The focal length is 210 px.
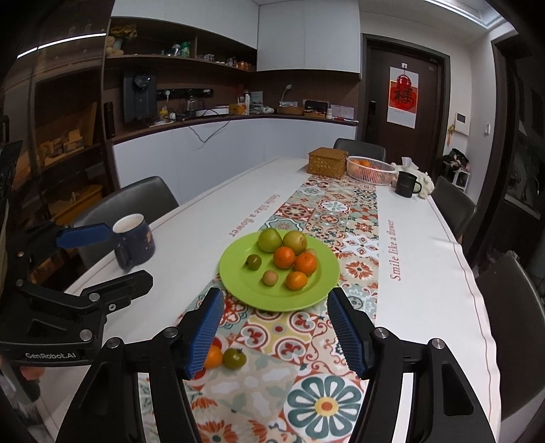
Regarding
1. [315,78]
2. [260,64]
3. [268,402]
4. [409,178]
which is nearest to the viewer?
[268,402]

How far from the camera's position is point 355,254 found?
0.43 metres

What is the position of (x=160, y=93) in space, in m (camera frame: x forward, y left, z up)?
(1.111, 0.848, 1.034)

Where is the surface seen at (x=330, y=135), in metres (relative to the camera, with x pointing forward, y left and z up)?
(1.719, -0.499, 0.904)

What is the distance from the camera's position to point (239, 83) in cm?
187.1

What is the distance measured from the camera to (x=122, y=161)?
2.483ft

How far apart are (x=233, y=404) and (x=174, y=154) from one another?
121.0 centimetres

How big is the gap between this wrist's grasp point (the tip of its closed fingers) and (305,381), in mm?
170

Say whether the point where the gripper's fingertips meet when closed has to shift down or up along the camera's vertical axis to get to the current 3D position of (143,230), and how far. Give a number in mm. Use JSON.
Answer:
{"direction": "up", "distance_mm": 46}

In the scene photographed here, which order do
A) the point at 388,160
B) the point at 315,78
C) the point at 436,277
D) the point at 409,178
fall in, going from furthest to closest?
1. the point at 388,160
2. the point at 315,78
3. the point at 409,178
4. the point at 436,277

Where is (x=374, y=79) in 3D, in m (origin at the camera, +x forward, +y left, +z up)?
(1.580, -1.041, 1.638)

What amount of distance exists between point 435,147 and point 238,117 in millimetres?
1984

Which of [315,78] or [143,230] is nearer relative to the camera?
[143,230]

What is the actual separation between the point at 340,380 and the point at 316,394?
0.120 ft

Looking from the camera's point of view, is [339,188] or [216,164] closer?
[339,188]

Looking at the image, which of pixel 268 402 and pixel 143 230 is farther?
pixel 143 230

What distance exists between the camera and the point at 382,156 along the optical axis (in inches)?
45.33

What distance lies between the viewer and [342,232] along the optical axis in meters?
0.50

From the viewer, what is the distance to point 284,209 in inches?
23.59

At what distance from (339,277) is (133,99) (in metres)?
1.50

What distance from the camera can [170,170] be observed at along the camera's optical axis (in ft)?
3.48

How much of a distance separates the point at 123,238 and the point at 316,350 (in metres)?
0.39

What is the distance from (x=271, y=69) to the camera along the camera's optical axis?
1553 millimetres

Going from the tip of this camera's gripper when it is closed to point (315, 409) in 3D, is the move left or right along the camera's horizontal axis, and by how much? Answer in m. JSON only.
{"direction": "right", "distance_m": 0.045}

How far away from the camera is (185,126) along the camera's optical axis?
3.424 ft

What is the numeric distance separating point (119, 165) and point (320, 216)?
920mm

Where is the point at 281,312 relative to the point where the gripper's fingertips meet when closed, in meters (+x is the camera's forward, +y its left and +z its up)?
(0.177, -0.007, -0.082)
